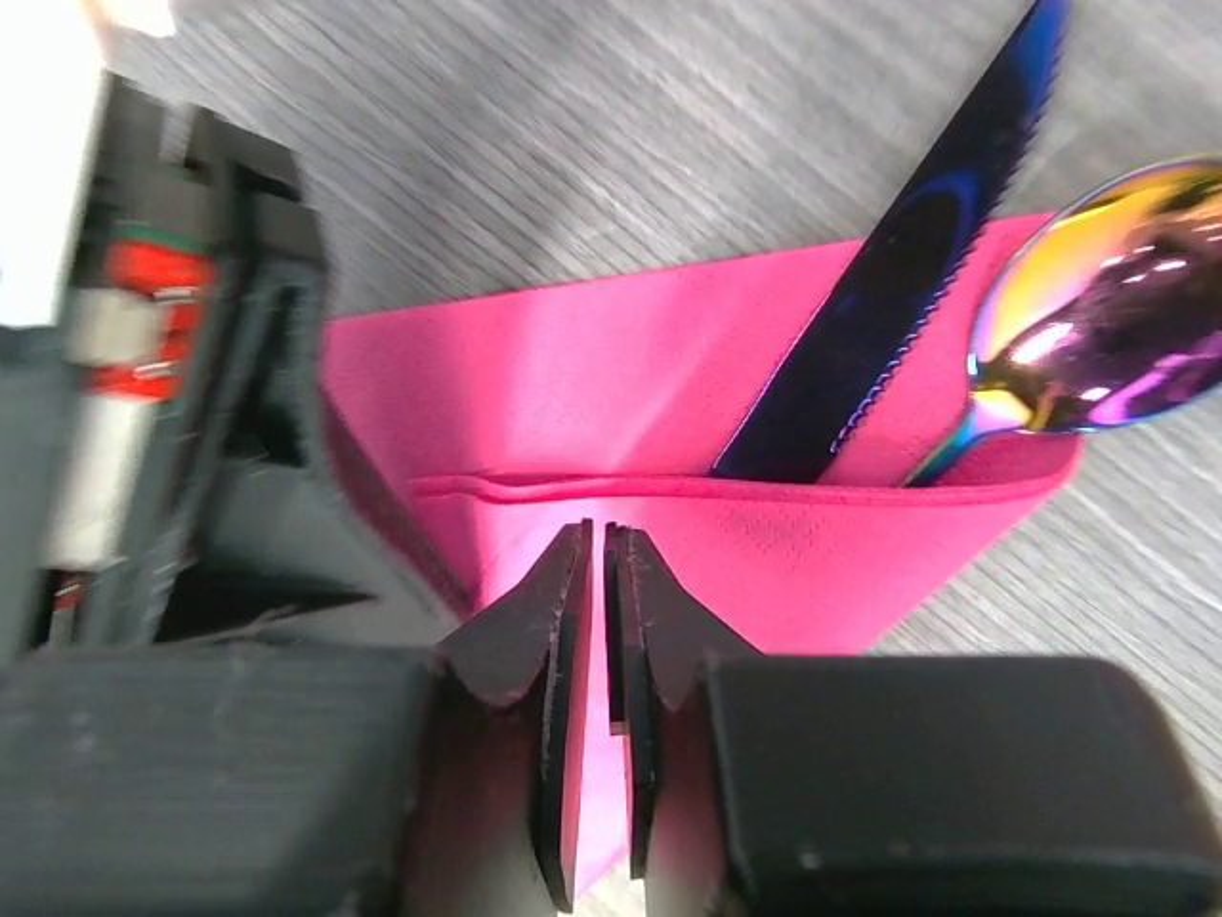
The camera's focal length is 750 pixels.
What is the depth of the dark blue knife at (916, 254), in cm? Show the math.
Actual span ≈ 1.8 cm
Opposite edges: (875, 227), (954, 280)
Apparent span = √((954 - 875)² + (280 - 227)²) = 95 px
Depth = focal length × actual span / apparent span = 750 × 1.8 / 95 = 14.2 cm
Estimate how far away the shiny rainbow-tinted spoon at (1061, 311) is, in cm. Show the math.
Actual span ≈ 3.6 cm
Opposite edges: (1037, 231), (1097, 429)
Apparent span = √((1097 - 1037)² + (429 - 231)²) = 207 px
Depth = focal length × actual span / apparent span = 750 × 3.6 / 207 = 13.0 cm
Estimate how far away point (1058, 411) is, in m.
0.131
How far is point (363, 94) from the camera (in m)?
0.166
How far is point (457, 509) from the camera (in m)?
0.187
